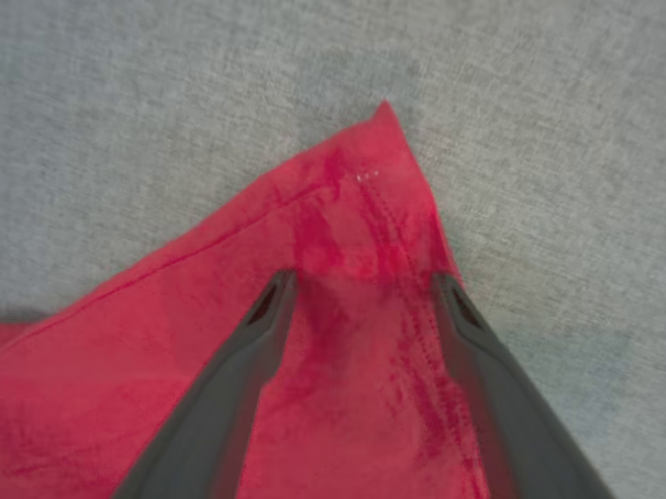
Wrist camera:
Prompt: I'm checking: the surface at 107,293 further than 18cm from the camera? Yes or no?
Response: No

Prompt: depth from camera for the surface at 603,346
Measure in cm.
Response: 10.3cm

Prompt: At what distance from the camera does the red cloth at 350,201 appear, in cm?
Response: 9.4cm

